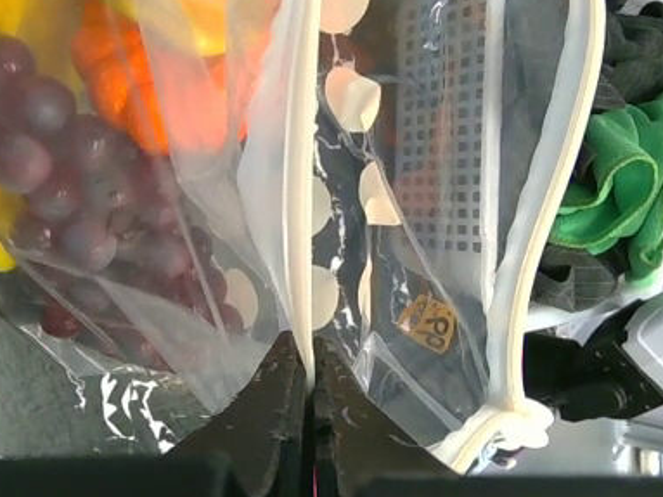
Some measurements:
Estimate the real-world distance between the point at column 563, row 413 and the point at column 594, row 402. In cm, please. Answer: 3.4
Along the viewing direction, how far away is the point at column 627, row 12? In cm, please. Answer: 54.6
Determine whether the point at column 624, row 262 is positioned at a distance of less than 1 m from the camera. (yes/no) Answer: Yes
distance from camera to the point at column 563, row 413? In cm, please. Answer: 56.2
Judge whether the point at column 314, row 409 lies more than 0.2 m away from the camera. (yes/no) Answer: No
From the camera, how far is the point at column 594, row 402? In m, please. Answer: 0.537
